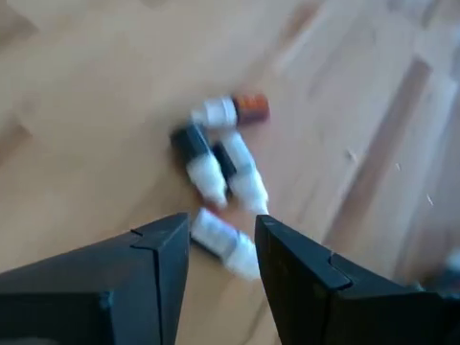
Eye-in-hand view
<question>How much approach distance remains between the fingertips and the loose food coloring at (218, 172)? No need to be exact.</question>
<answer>Something like 0.06 m.</answer>
